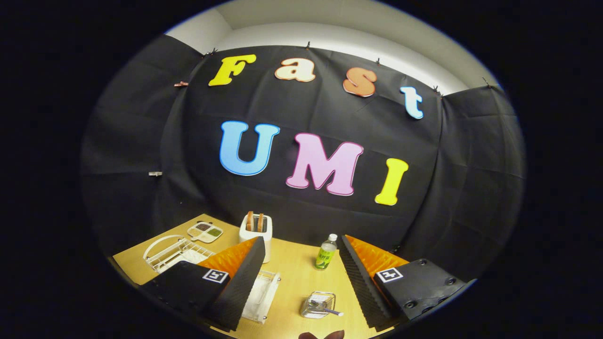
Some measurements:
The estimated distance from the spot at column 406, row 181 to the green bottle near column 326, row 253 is 672 mm.
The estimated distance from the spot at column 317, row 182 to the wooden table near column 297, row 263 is 459 mm.
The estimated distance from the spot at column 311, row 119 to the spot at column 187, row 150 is 786 mm.
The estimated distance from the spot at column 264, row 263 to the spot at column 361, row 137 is 821 mm.
